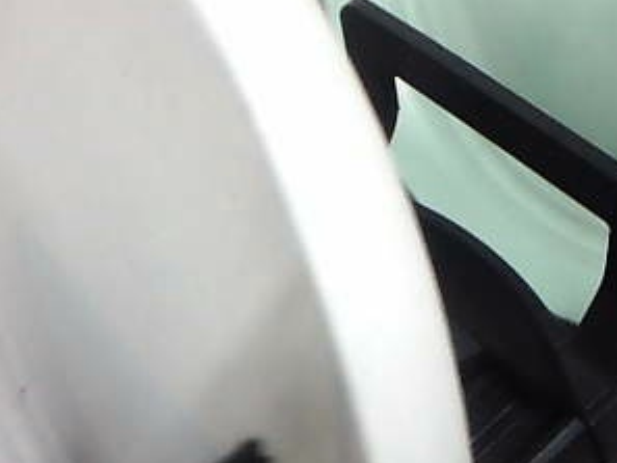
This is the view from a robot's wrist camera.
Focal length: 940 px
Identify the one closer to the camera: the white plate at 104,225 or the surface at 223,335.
surface at 223,335
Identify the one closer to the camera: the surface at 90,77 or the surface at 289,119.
surface at 289,119
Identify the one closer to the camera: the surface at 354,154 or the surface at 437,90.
surface at 354,154
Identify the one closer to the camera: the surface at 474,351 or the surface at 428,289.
surface at 428,289
